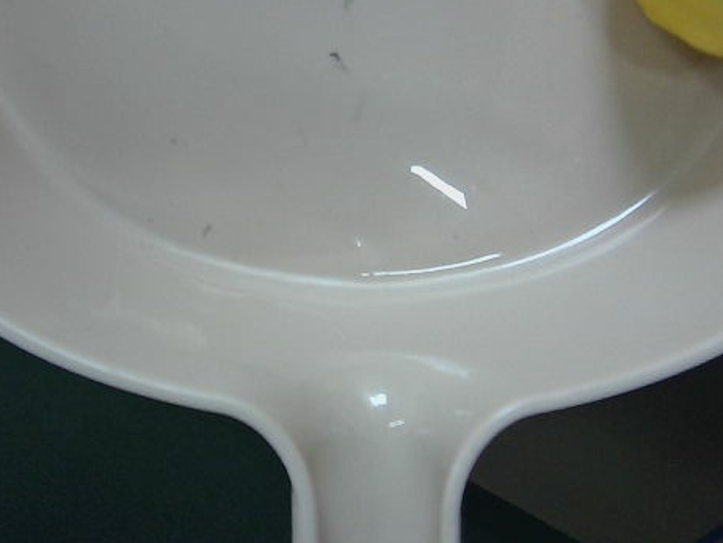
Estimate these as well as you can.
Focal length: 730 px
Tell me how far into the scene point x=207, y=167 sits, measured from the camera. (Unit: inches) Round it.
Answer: 7
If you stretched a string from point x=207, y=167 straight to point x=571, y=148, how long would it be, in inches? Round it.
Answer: 3
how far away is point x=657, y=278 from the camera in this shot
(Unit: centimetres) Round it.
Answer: 16
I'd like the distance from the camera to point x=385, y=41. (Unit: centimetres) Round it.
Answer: 17
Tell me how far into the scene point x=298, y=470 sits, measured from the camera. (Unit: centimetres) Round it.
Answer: 13
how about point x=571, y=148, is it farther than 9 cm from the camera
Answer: yep
